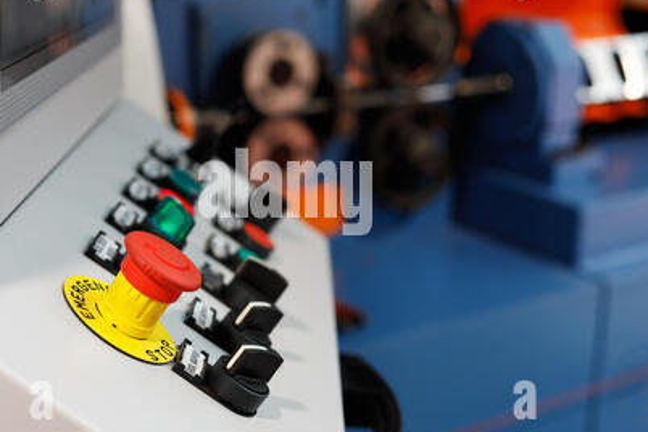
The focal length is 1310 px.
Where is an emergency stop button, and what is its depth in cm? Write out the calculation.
Pixel: (136, 299)
Edge pixels: (103, 339), (178, 249)
Apparent size = sqrt((178 - 103)^2 + (339 - 249)^2) = 117 px
True size: about 6.3 cm
Distance from the camera = focal length * true size / apparent size = 1310 * 6.3 / 117 = 70.5 cm
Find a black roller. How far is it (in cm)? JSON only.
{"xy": [413, 34], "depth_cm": 200.4}
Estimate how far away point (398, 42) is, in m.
2.04
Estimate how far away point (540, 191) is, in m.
2.06
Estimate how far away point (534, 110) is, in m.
2.07
